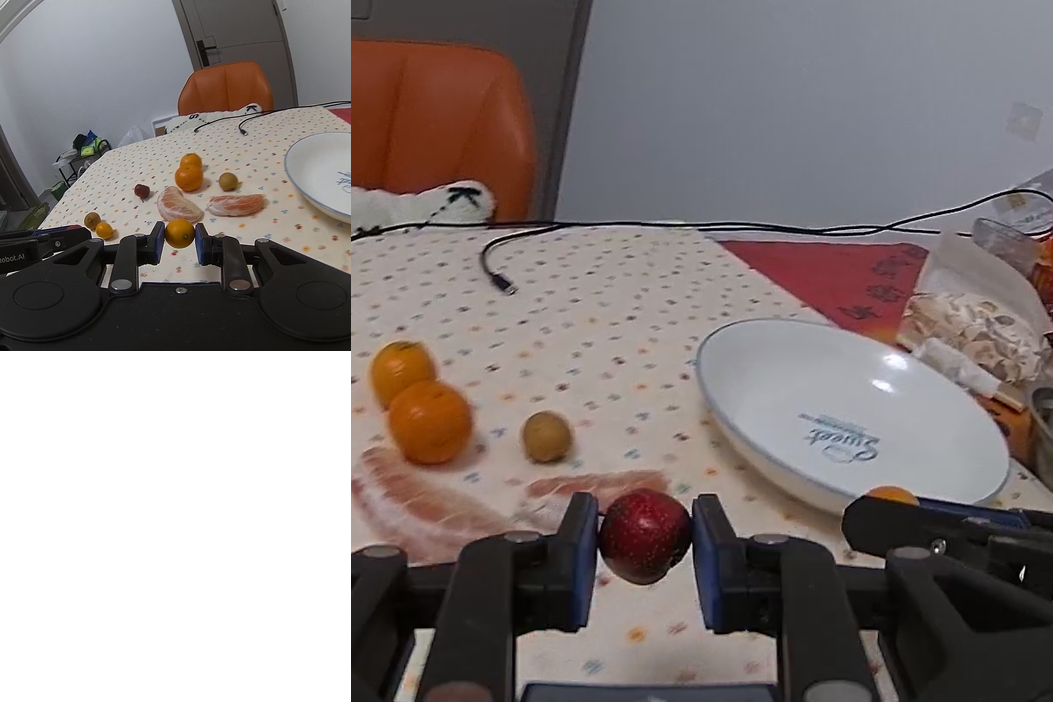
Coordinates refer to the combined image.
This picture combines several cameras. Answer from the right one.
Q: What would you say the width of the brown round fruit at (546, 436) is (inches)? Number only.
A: 1.1
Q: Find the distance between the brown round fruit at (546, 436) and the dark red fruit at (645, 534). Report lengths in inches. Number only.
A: 7.6
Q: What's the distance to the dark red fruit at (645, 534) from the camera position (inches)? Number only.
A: 5.6
